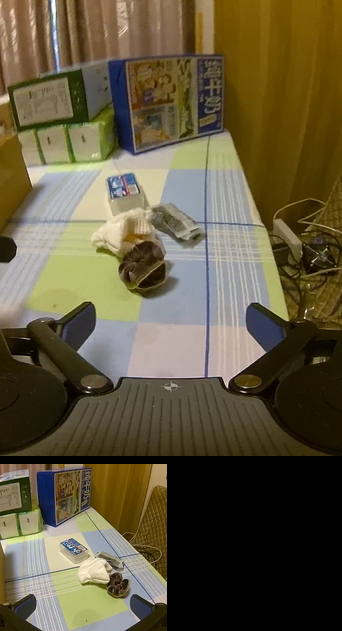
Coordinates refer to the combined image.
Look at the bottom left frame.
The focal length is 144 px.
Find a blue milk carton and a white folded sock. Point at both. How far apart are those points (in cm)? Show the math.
Blue milk carton: at (66, 494), depth ≈ 54.0 cm
White folded sock: at (94, 572), depth ≈ 34.9 cm
Offset across the image ≈ 31.3 cm
Depth offset = 54.0 - 34.9 = 19.1 cm
Distance = √(offset across the image² + depth offset²) = √(31.3² + 19.1²) = 36.7 cm
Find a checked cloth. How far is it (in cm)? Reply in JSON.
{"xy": [91, 606], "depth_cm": 32.1}
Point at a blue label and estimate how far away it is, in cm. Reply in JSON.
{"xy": [74, 550], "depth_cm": 42.0}
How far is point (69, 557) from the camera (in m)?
0.429
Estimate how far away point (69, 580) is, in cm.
37.7
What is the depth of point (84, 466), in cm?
61.5
